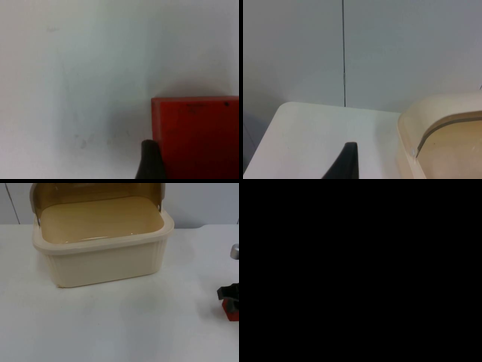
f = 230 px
Question: How much distance separates the camera from the red block at (194,138)?
Answer: 9.8 cm

Question: what depth is pixel (174,41) at
Answer: 14.1 cm

Question: If I drew a straight line from pixel (230,165) to pixel (51,171), how long would it be?
Answer: 10.4 cm

